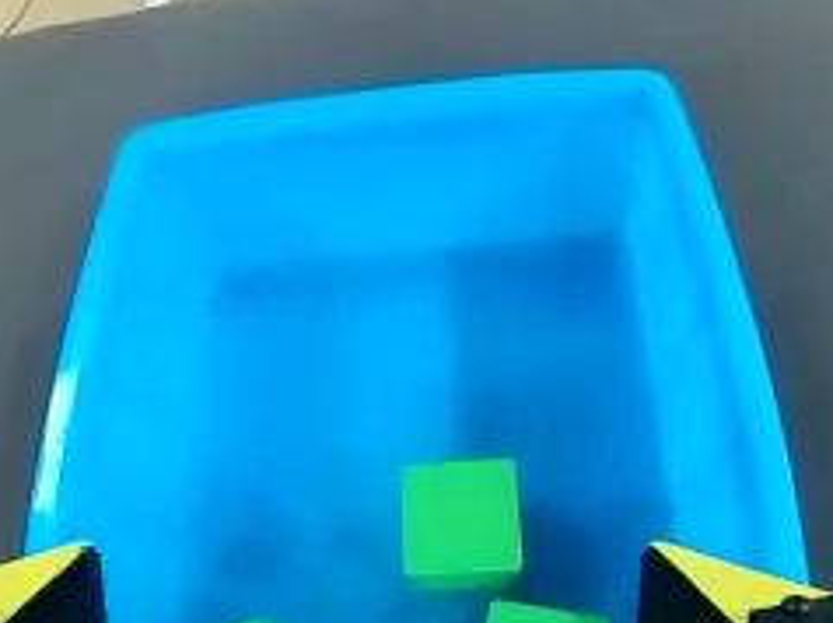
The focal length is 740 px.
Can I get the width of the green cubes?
about 0.031 metres
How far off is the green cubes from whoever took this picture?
about 0.179 metres
